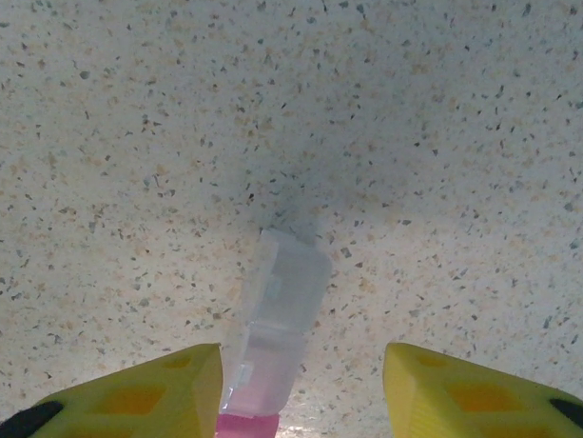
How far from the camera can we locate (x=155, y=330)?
150mm

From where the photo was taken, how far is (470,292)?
0.521 feet

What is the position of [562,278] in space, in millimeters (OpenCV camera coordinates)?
(121, 26, 162)

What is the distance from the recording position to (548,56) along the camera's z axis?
154 mm

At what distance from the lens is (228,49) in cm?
14.4

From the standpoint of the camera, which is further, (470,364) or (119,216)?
(119,216)

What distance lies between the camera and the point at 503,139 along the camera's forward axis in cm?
15.5

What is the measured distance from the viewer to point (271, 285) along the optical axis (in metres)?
0.152

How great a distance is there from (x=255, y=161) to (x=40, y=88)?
0.276ft

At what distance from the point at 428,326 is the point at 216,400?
0.105 metres

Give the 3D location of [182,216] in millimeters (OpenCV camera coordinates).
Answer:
(-43, -1, 147)

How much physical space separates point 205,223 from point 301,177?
42 mm

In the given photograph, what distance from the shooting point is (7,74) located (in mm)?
139

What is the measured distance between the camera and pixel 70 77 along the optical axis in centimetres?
14.0

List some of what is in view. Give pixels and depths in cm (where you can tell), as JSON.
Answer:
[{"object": "speckled table", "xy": [448, 134], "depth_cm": 15.3}, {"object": "clear pink-tinted vial", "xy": [278, 310]}]

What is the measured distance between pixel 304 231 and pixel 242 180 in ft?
0.105

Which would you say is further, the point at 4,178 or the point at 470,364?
the point at 4,178
